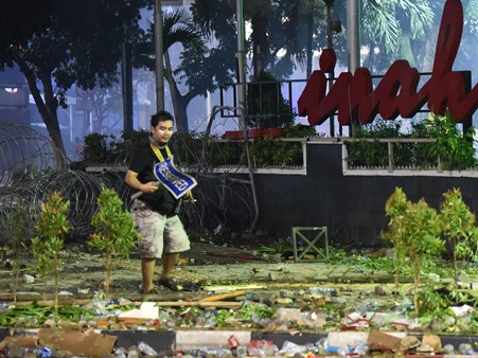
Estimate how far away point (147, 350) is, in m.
12.93
